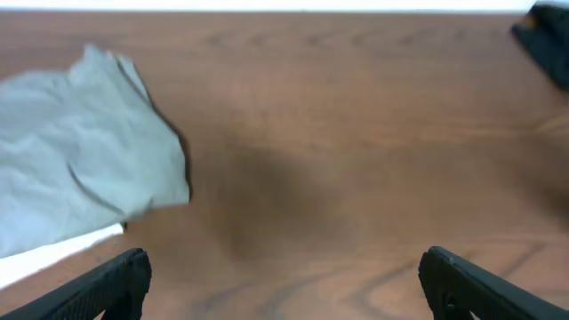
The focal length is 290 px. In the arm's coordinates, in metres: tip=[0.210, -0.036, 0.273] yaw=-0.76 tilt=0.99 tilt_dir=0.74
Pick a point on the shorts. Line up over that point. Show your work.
Shorts: at (80, 178)
Where the gripper would land: (260, 309)
Gap right in the picture ~ -0.212 m
Gap up in the picture ~ 0.126 m
Picture right, in the arm's axes = (cos(yaw), sin(yaw)) = (cos(-0.76), sin(-0.76)) = (0.725, -0.689)
Picture up, in the arm's axes = (-sin(yaw), cos(yaw)) = (0.689, 0.725)
Move = gap right * picture right + gap up * picture up = -0.212 * (0.725, -0.689) + 0.126 * (0.689, 0.725) = (-0.067, 0.237) m
Goal = tip + move = (0.210, -0.036) + (-0.067, 0.237) = (0.143, 0.201) m
Length of the move = sqrt((-0.067)**2 + 0.237**2) = 0.246 m
Already lined up (within 0.02 m)? 0.246 >= 0.02, so no
